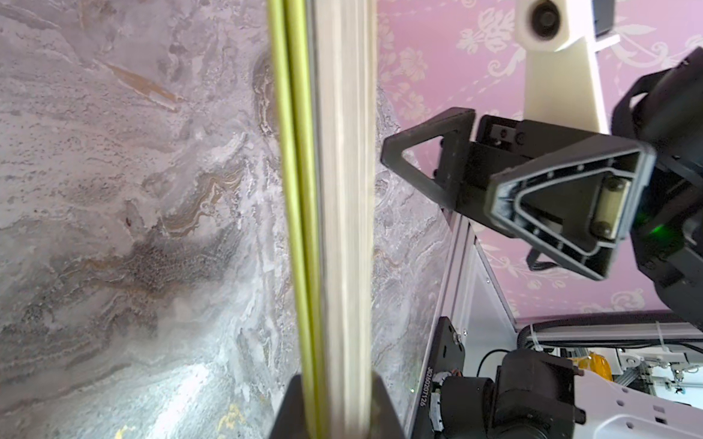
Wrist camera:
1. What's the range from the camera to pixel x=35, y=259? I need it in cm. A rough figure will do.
About 20 cm
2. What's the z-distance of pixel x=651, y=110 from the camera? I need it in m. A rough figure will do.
About 0.26 m
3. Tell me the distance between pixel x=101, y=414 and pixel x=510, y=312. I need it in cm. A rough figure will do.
About 74 cm
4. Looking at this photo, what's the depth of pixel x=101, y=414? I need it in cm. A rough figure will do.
About 22 cm
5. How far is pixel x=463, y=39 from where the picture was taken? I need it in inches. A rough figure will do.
About 22 in
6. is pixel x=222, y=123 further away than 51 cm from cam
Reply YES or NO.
NO
